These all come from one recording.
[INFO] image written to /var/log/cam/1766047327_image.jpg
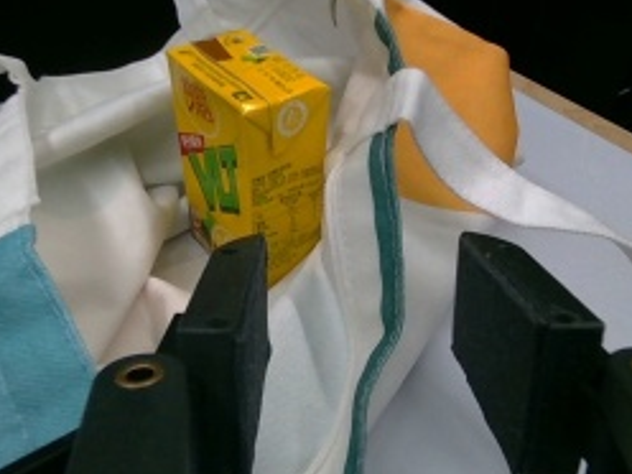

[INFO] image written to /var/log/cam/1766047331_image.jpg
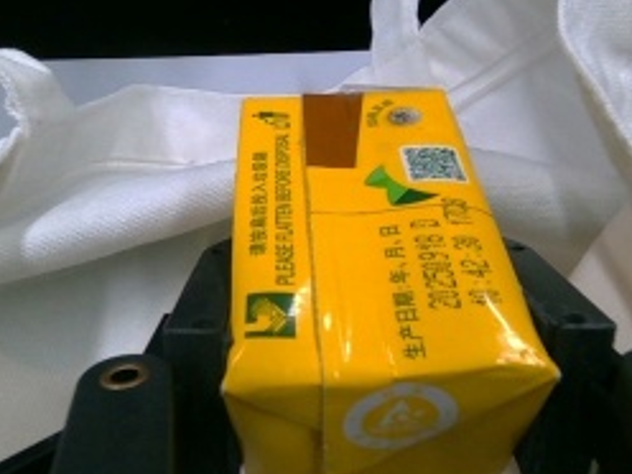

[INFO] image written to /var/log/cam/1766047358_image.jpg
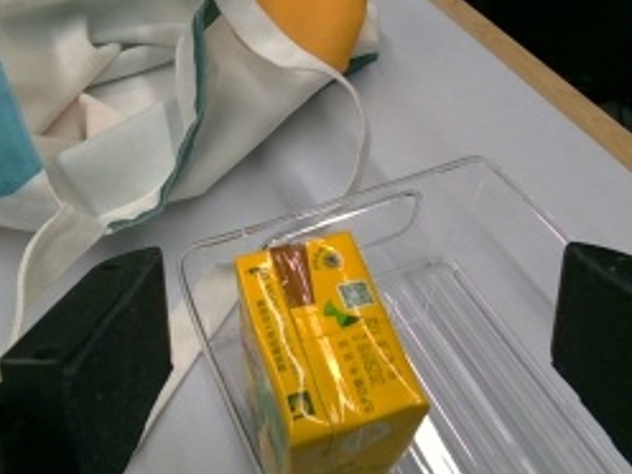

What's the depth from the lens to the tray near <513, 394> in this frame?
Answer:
274 millimetres.
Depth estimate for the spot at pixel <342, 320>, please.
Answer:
161 millimetres.
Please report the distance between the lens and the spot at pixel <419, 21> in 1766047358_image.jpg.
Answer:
510 millimetres.
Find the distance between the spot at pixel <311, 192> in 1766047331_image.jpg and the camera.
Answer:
74 millimetres.
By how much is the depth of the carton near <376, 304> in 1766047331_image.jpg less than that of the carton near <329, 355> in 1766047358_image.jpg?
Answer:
89 millimetres.
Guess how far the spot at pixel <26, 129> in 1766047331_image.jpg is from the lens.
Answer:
133 millimetres.
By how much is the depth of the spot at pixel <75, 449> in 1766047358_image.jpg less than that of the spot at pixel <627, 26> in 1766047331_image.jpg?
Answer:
50 millimetres.
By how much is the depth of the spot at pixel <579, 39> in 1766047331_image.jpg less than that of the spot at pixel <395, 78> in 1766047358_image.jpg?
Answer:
335 millimetres.
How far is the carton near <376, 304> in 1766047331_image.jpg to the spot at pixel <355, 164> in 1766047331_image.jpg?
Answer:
22 millimetres.
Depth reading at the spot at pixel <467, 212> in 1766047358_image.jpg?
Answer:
354 millimetres.
